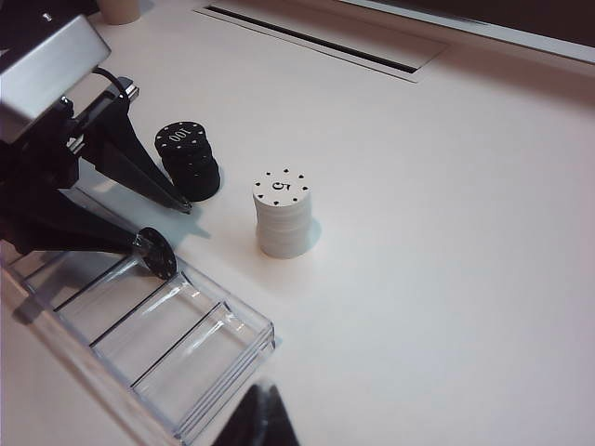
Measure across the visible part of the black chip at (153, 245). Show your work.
True size: about 3.8 cm
Edge pixels: (144, 227), (169, 278)
Apparent size = sqrt((169 - 144)^2 + (278 - 227)^2) = 57 px
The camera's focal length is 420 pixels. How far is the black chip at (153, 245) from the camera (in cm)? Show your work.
Depth = focal length * true size / apparent size = 420 * 3.8 / 57 = 28.0 cm
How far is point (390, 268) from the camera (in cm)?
29.8
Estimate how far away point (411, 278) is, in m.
0.291
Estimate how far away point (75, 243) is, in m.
0.274
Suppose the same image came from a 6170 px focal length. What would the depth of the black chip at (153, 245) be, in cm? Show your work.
Depth = focal length * true size / apparent size = 6170 * 3.8 / 57 = 411.3 cm
